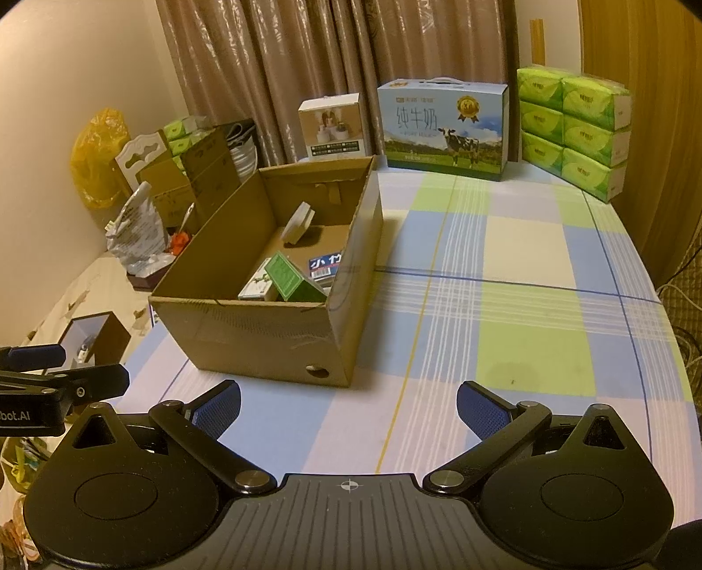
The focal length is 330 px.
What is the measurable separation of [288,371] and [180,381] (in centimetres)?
16.9

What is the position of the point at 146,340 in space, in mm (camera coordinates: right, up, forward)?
(-333, -86, 462)

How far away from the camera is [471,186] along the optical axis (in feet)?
2.139

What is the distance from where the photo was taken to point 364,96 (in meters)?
1.438

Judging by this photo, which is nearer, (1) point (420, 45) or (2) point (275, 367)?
(2) point (275, 367)

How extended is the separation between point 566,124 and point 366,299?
0.590m

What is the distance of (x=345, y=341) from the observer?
0.331m

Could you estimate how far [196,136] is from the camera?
1326 mm

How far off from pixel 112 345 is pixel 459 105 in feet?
3.638

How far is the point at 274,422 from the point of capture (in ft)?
1.091

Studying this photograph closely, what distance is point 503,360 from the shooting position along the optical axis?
1.140 ft

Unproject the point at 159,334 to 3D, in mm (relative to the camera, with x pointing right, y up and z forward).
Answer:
(-310, -76, 469)

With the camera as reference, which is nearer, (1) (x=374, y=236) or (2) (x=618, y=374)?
(2) (x=618, y=374)

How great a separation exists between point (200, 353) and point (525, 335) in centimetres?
39.9

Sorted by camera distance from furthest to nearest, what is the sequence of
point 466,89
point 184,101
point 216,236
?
1. point 184,101
2. point 466,89
3. point 216,236

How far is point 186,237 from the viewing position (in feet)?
3.802

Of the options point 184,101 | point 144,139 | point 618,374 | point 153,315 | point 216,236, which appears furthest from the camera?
point 184,101

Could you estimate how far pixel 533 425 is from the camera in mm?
71

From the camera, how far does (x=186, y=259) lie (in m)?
0.387

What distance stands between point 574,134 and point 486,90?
0.711 ft

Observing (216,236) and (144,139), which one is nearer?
(216,236)

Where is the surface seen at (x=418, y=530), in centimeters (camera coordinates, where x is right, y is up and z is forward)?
(1.1, -3.9, 4.2)

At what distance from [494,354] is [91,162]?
1.706 meters
